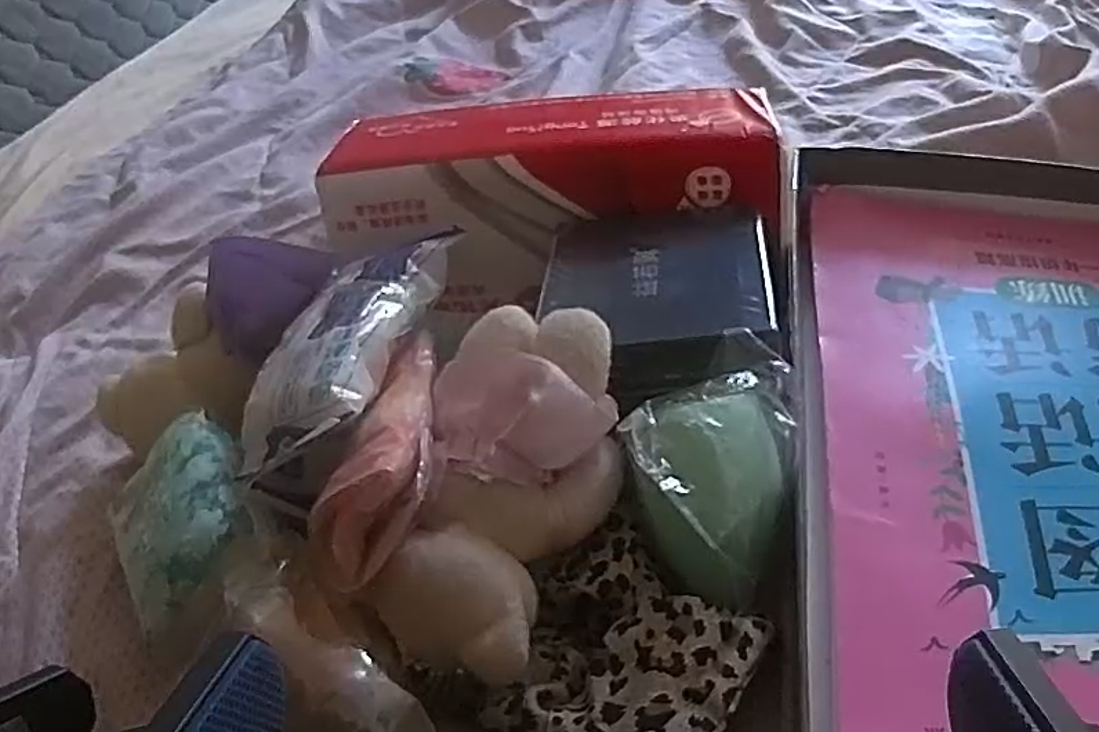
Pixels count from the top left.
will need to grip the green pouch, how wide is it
4.4 cm.
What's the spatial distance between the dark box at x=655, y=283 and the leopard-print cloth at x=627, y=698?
12.8 cm.
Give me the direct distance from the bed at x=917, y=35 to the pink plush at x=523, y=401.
50.1 cm.
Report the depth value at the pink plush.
22.2 cm.
